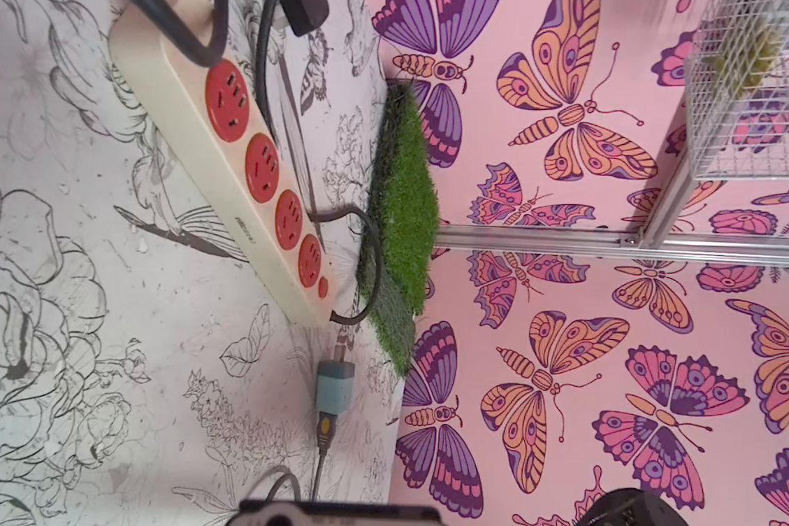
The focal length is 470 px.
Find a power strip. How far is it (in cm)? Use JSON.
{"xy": [202, 109], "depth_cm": 22.1}
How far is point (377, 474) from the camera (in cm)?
72.6
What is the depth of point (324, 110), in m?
0.429
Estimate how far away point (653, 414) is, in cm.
75.3
